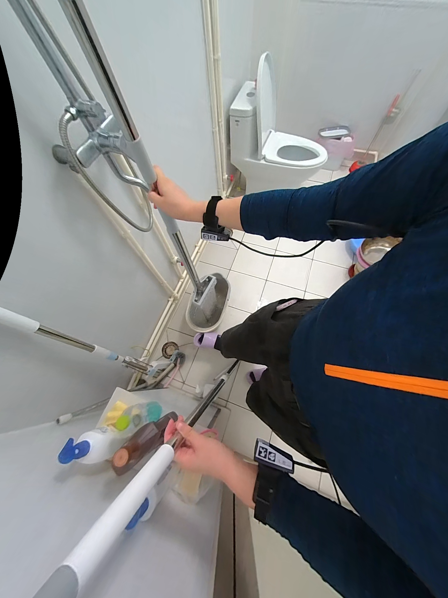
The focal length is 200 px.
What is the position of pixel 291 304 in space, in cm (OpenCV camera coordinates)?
(20.0, 1.6, 57.8)

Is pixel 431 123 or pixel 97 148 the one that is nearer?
pixel 97 148

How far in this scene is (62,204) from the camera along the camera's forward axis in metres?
0.650

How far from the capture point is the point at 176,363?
133.7 cm

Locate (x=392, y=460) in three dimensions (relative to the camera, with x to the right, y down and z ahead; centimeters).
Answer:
(13.1, 12.5, 15.2)

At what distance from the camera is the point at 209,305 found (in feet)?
4.084

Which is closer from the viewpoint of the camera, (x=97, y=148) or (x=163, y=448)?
(x=163, y=448)

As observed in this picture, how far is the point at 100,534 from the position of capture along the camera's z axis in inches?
7.85

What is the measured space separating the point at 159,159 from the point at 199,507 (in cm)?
206.6

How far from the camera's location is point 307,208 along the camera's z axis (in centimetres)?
32.0

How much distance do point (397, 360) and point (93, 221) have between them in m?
0.899

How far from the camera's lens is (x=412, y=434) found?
145mm

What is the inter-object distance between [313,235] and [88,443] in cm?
71.2

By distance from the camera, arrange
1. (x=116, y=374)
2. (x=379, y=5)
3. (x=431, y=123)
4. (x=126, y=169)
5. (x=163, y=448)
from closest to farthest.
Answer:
(x=163, y=448) < (x=126, y=169) < (x=116, y=374) < (x=379, y=5) < (x=431, y=123)

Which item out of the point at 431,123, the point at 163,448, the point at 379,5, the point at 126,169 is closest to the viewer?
the point at 163,448

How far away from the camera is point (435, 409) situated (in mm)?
139

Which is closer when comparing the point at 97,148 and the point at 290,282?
the point at 97,148

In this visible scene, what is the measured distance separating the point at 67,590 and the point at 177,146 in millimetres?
2002

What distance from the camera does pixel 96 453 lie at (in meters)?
0.523

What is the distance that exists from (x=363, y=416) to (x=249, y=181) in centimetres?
187.0

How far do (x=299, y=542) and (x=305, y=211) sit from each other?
50.4 centimetres

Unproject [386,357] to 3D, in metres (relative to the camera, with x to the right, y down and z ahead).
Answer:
(0.139, 0.050, 0.167)

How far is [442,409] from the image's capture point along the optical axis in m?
0.136
